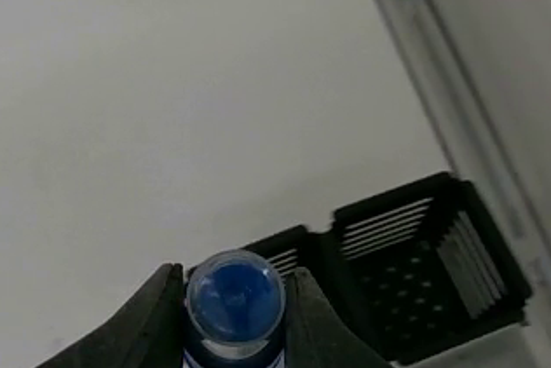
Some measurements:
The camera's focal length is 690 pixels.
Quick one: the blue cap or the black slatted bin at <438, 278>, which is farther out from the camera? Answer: the black slatted bin
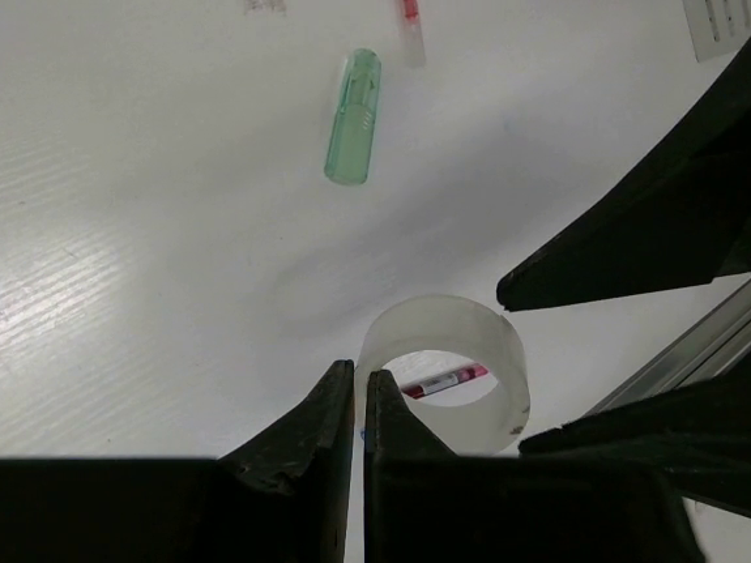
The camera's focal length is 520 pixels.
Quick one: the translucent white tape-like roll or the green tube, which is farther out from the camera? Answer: the green tube
